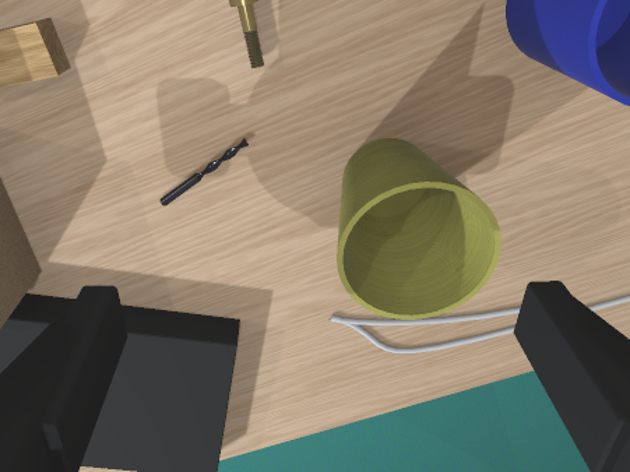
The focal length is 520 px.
[request] How far is the box at 148,384 in front of your fingers, counting only the direction they point? In cm, please.
[reply] About 18.1cm
[request] Teleop here — fingers closer to the drill bit at 200,175 or pixel 352,243?
[reply] Pixel 352,243
[request] Measure the sideways offset of the bolt at 247,23 from the jaws. In cm, please.
[reply] Left 2.6cm
[request] Where do I need to move, side to side and up and down, to be pointing at the box at 148,384? In cm, please.
[reply] Left 10.7cm; down 22.4cm
